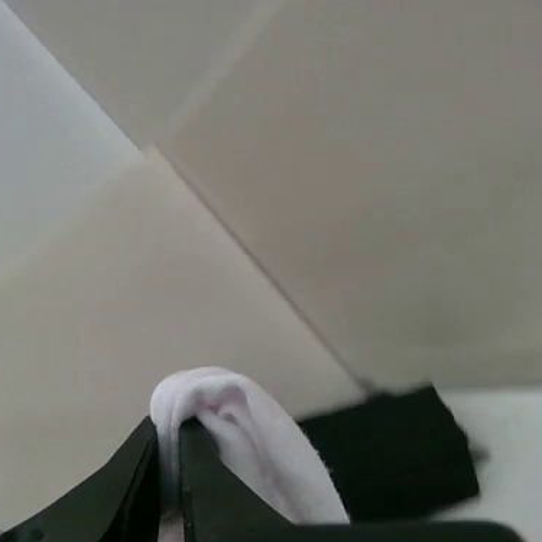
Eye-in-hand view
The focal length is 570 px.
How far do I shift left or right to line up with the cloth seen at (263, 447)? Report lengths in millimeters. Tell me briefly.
Close to 22 mm right.

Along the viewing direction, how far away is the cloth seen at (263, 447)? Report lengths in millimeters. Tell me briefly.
131 mm, roughly.

